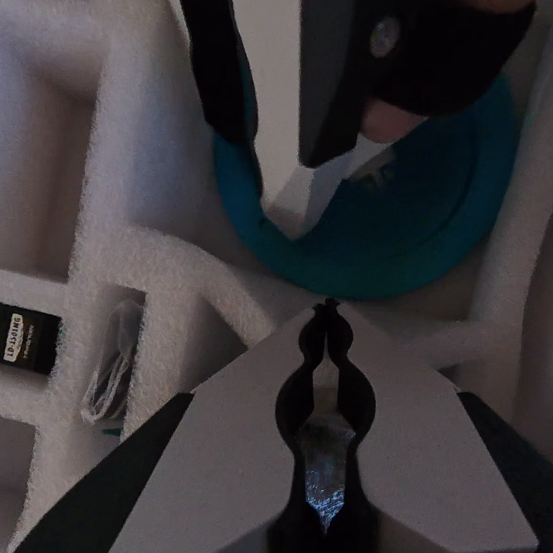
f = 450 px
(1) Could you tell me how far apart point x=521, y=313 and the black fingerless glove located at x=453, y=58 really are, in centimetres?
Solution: They're about 6.5 centimetres apart.
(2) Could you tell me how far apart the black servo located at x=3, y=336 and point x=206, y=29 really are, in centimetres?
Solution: They're about 11.3 centimetres apart.
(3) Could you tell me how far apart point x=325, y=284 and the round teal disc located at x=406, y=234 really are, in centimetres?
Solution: They're about 3.9 centimetres apart.
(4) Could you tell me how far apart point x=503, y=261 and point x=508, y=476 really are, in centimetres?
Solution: They're about 7.2 centimetres apart.
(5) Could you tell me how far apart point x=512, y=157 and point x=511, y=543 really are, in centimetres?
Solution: They're about 16.1 centimetres apart.
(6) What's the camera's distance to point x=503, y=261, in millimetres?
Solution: About 124 millimetres.
